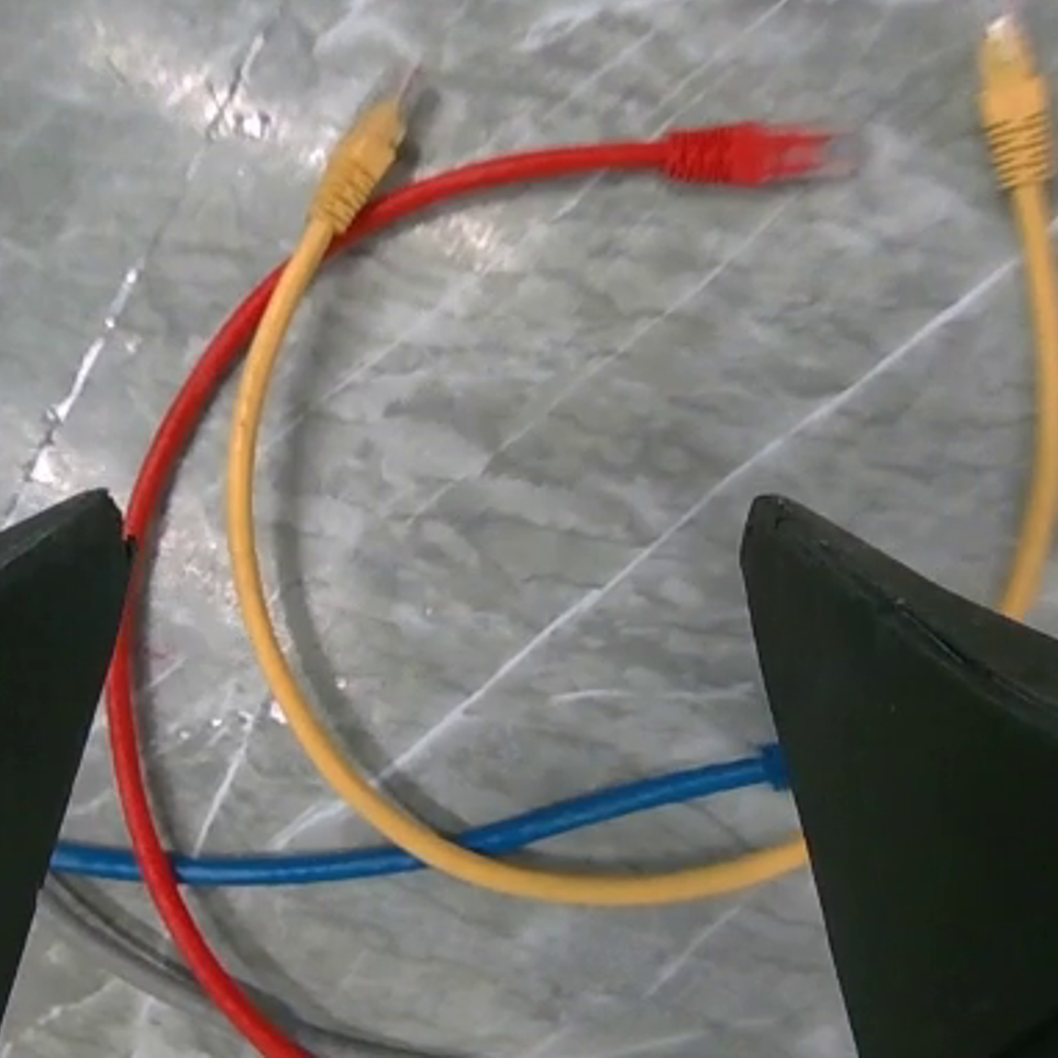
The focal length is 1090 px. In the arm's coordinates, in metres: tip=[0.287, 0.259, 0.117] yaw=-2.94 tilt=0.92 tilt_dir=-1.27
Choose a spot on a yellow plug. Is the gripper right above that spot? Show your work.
Yellow plug: at (1012, 87)
Where the gripper would land: (513, 486)
Error right in the image ≈ 0.111 m
Error up in the image ≈ 0.089 m
Image right, in the arm's axes = (cos(yaw), sin(yaw)) = (cos(-2.94), sin(-2.94)) = (-0.980, -0.200)
Image up, in the arm's axes = (-sin(yaw), cos(yaw)) = (0.200, -0.980)
Move = error right · image right + error up · image up = 0.111 · (-0.980, -0.200) + 0.089 · (0.200, -0.980) = (-0.091, -0.109) m
Target = tip + move = (0.287, 0.259) + (-0.091, -0.109) = (0.196, 0.150) m
Distance to move = √((-0.091)² + (-0.109)²) = 0.142 m
Lined up (within 0.02 m)? 0.142 ≥ 0.02, so no
